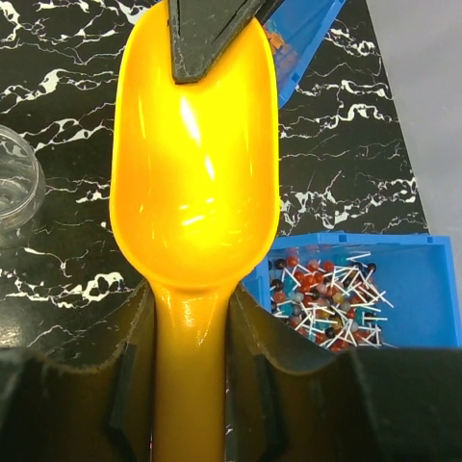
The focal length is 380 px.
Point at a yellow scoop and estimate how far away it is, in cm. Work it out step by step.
Position in the image: (193, 204)
Edge pixels: (114, 231), (274, 231)
Span in pixels = 274 - 114 = 160 px
True span ~ 5.4 cm
Distance = focal length * true span / span in pixels = 380 * 5.4 / 160 = 12.8 cm
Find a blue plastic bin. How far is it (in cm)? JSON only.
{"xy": [416, 274], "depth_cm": 46.9}
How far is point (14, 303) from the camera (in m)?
0.35
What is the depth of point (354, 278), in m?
0.49
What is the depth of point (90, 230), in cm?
38.5
